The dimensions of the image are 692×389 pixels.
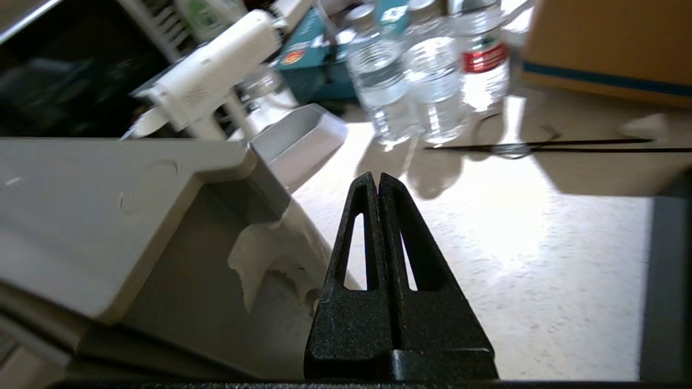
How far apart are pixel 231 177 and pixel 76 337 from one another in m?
0.05

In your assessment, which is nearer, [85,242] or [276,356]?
[85,242]

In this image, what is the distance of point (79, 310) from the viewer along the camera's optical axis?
0.259 feet

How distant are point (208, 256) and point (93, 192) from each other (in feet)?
0.14

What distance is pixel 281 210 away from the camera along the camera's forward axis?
0.368ft

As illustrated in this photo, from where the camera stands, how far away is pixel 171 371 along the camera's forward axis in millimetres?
104

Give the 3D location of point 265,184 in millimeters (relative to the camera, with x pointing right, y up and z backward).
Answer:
(-25, 3, -103)

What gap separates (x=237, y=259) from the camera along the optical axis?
0.12 m

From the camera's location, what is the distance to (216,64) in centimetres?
53.7

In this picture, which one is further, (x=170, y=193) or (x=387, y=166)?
(x=387, y=166)

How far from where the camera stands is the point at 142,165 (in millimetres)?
109

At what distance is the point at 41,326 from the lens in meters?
0.09

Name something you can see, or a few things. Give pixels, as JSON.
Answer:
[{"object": "cardboard box", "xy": [605, 48]}]

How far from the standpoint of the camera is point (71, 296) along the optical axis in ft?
0.27

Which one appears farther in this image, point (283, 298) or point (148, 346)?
point (283, 298)

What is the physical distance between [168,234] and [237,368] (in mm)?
57

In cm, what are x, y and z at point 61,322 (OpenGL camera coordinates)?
(-7.0, -3.1, -8.3)
